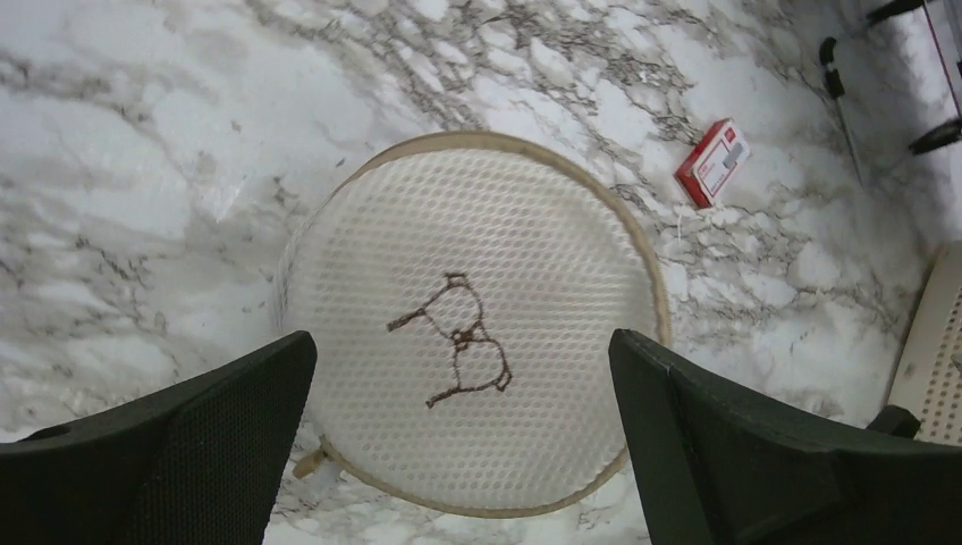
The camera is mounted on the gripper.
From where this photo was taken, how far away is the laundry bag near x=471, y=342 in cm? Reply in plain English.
20.7 centimetres from the camera.
